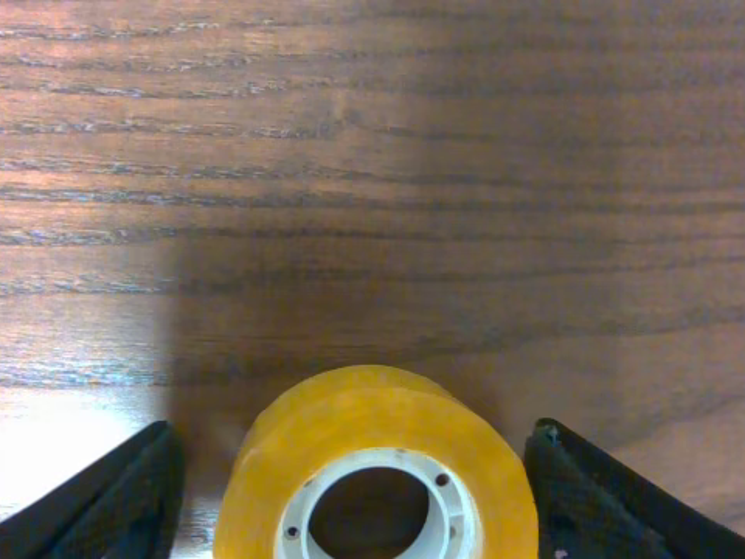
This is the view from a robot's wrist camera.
Distance from the fingertips to the yellow tape roll near x=368, y=416: two centimetres.
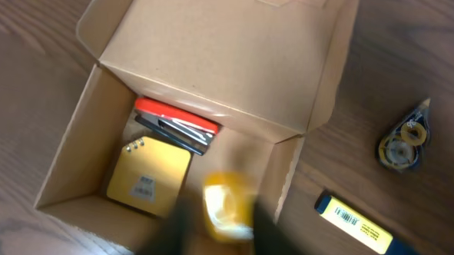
Distance from the fingertips to the yellow highlighter near x=336, y=212: twenty-three centimetres.
